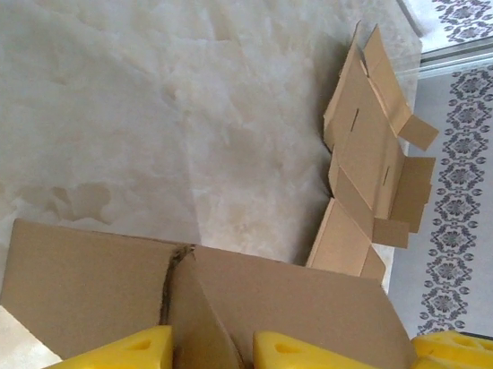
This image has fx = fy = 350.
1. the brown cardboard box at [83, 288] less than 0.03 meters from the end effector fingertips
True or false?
false
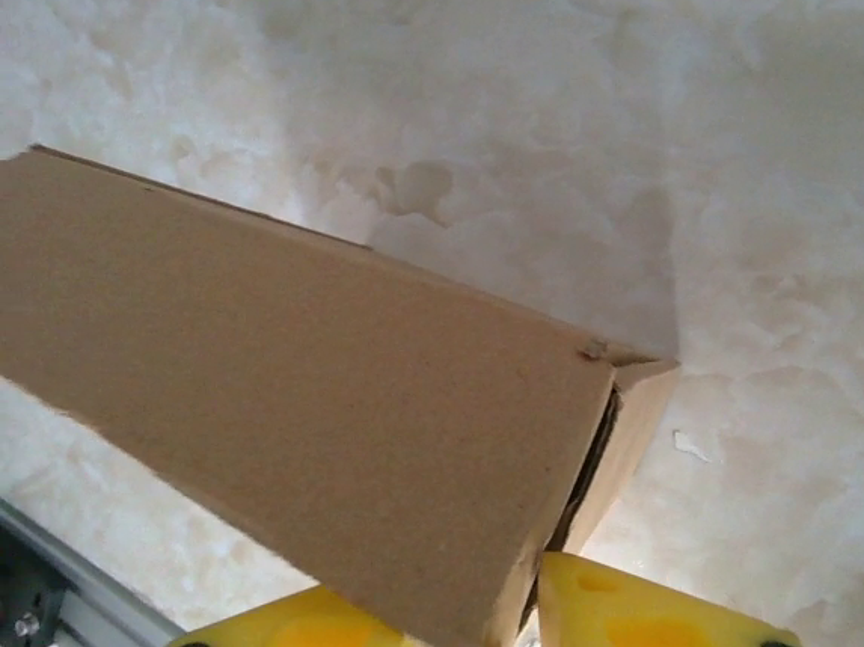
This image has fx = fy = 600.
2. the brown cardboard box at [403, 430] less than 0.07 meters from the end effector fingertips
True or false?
true
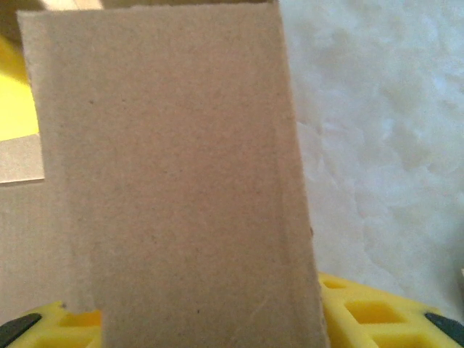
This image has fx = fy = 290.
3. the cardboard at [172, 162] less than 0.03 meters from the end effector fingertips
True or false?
false
